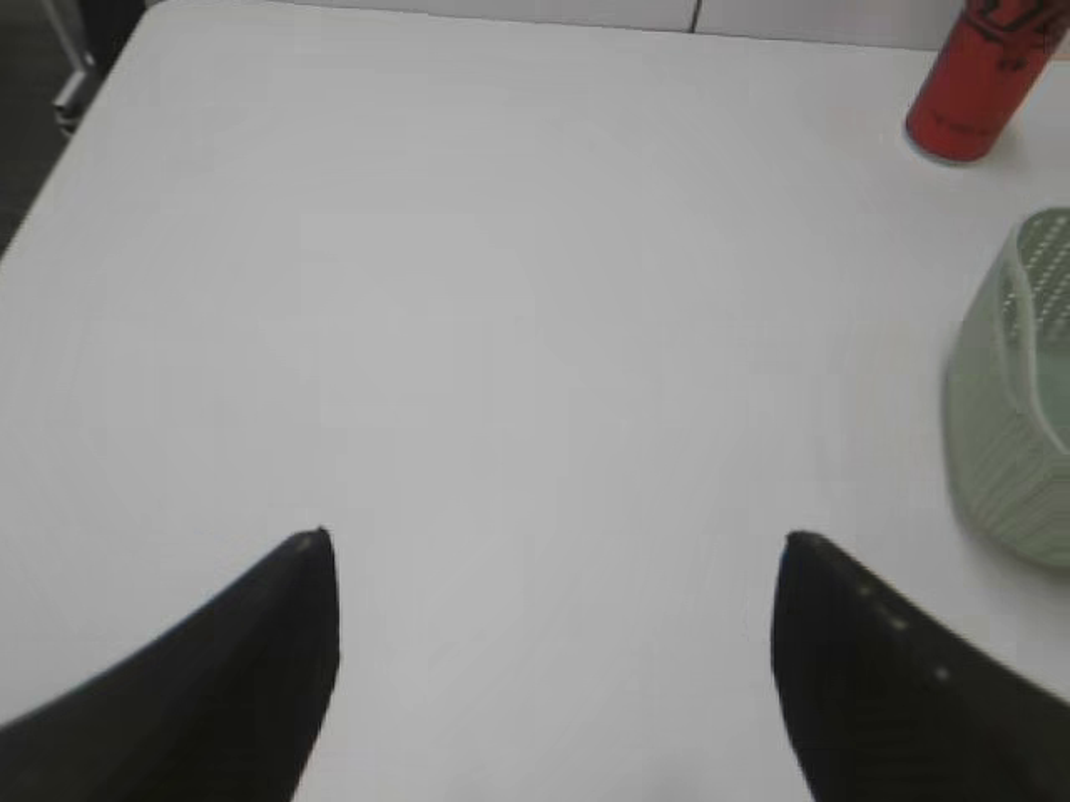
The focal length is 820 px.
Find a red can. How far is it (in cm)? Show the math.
Location: (982, 76)
Endpoints: (942, 49), (1026, 93)
Apparent size = sqrt((1026 - 942)^2 + (93 - 49)^2) = 95 px
Real size ≈ 5.7 cm
Distance from the camera = focal length * real size / apparent size = 820 * 5.7 / 95 = 49.2 cm
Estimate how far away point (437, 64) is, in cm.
55.1
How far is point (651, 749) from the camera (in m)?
0.336
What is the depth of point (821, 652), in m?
0.100
